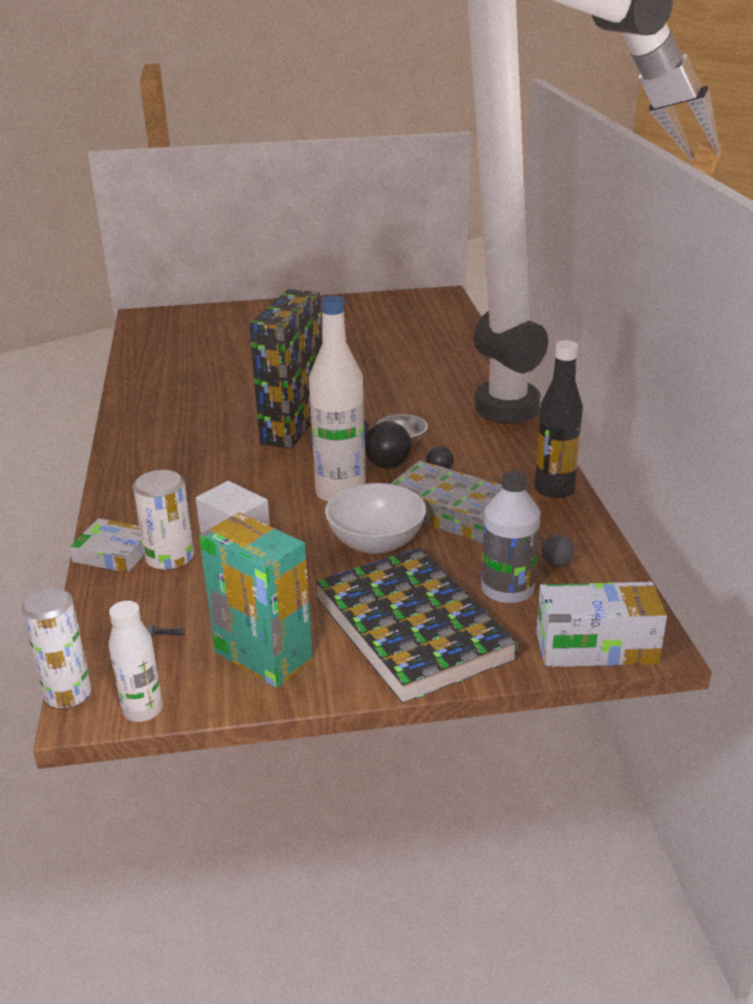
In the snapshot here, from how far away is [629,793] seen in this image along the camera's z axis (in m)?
1.87

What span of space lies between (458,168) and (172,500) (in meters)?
1.18

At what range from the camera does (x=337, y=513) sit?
1.42 m

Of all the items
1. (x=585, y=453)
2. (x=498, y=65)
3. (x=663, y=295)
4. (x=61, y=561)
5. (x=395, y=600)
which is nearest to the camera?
(x=395, y=600)

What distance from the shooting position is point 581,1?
1471 millimetres

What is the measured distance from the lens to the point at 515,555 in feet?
4.09

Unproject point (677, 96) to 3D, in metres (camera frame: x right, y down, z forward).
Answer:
(0.492, -0.664, 1.660)

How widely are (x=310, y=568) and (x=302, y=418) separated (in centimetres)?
38.6

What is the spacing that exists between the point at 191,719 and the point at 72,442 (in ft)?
7.00

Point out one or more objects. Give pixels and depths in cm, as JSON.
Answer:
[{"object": "box", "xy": [600, 624], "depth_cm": 114.7}, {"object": "bowl", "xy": [376, 517], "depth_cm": 144.2}]

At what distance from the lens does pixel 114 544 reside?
1368 mm

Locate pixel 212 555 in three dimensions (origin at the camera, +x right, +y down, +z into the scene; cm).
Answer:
(-18.3, 5.9, 112.6)

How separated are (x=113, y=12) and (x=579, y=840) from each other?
303.5cm

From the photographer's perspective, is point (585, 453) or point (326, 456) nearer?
point (326, 456)

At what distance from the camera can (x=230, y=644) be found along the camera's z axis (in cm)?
118.2

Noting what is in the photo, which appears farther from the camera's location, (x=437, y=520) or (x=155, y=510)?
(x=437, y=520)

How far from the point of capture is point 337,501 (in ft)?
4.65

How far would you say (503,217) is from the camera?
5.006 ft
